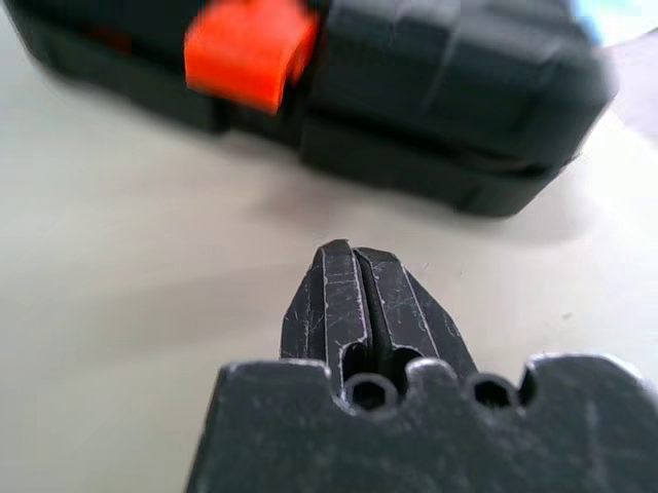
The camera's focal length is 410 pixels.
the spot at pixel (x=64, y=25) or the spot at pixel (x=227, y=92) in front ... The spot at pixel (x=227, y=92).
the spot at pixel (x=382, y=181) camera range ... 15.8 cm.
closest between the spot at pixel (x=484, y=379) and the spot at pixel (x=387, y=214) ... The spot at pixel (x=484, y=379).
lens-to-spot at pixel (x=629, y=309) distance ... 15.6 cm.
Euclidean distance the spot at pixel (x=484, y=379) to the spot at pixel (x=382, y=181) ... 11.3 cm.
